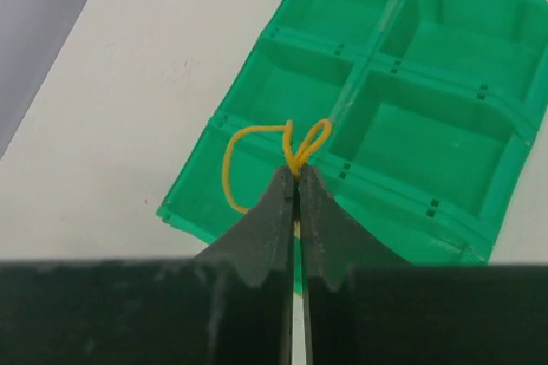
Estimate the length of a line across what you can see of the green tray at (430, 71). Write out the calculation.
Physical size: about 33.4 cm
Edges: (242, 69), (518, 174)
Apparent size = sqrt((518 - 242)^2 + (174 - 69)^2) = 295 px
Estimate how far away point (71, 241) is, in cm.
60.0
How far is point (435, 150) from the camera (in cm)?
50.0
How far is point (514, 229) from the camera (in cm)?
44.7
